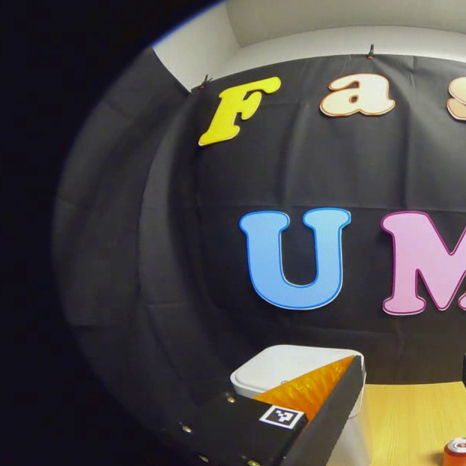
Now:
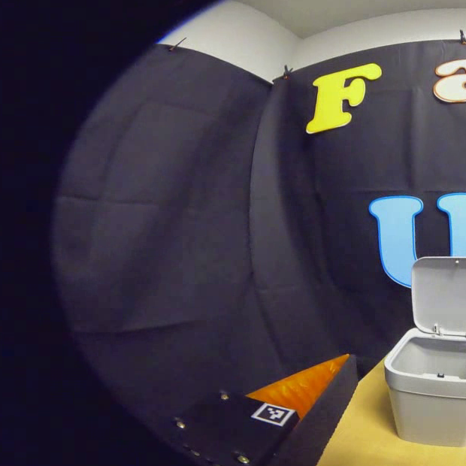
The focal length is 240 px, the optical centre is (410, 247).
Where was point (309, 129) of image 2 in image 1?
[201, 141]
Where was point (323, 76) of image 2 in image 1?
[230, 88]
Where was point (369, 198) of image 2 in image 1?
[241, 212]
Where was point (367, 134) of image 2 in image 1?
[250, 147]
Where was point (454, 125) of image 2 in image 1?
[331, 139]
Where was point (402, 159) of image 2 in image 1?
[275, 173]
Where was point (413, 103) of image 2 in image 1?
[297, 117]
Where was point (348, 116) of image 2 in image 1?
[237, 129]
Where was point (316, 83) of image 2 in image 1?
[222, 94]
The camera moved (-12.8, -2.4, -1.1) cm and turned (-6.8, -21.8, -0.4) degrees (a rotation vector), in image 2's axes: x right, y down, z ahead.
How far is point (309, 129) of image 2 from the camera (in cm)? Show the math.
Same point in image 1: (201, 141)
Lens distortion: too large to triangulate
Depth by eye ~ 73.0 cm
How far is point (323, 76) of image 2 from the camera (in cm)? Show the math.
Same point in image 1: (230, 88)
Lens distortion: too large to triangulate
Depth by eye ~ 68.1 cm
